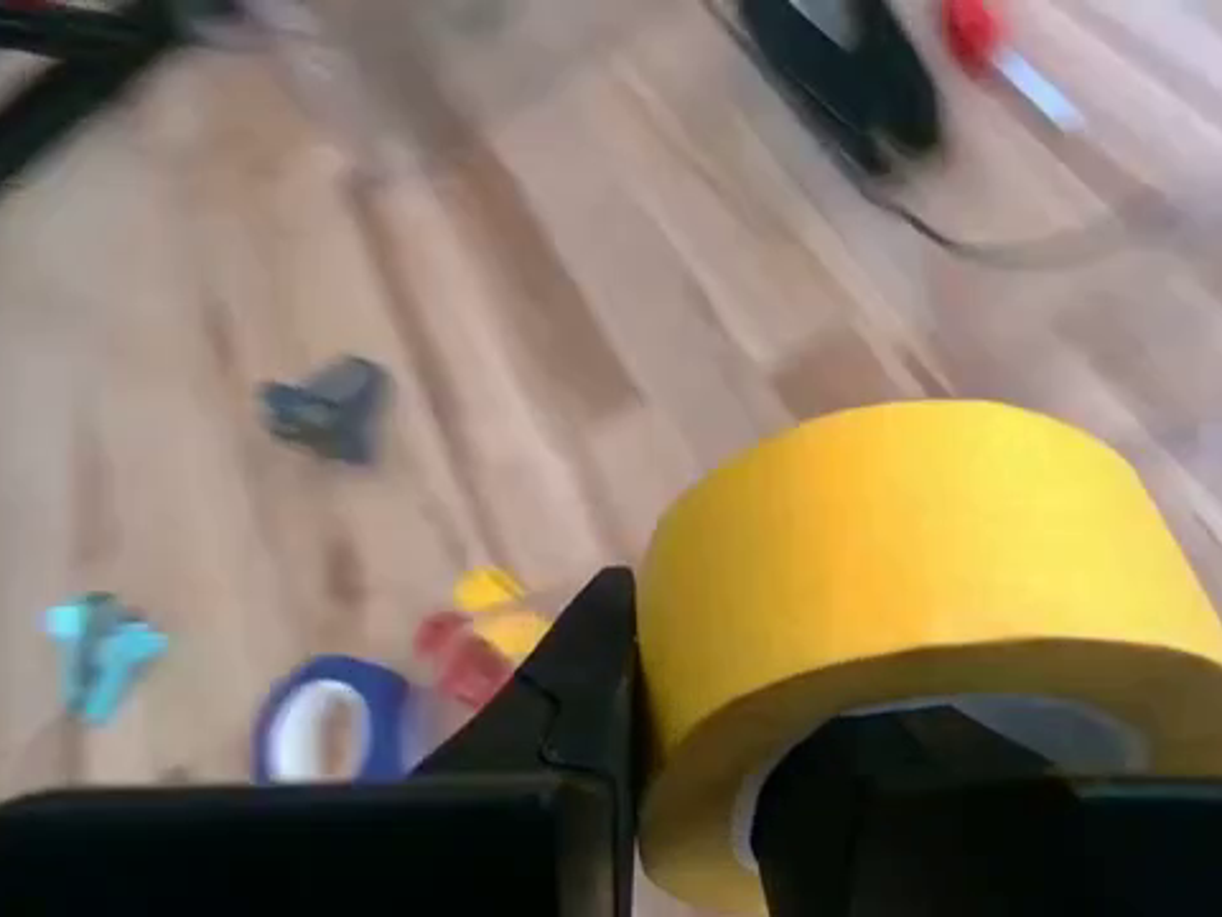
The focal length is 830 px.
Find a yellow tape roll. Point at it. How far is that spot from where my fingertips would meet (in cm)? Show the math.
Where the fingertips would meet: at (692, 602), depth ≈ 10.9 cm
Yellow tape roll: at (920, 551), depth ≈ 6.8 cm
Ahead = object depth - fingertip depth = 6.8 - 10.9 = -4.1 cm
Right of the fingertips ≈ 1.5 cm
Down from the fingertips ≈ -1.1 cm
Distance = √(ahead² + right² + down²) = √((-4.1)² + 1.5² + (-1.1)²) = 4.5 cm
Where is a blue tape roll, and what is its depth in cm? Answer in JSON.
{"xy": [337, 678], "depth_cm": 31.3}
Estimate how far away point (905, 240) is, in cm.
31.3
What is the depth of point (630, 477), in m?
0.322
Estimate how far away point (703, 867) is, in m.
0.088
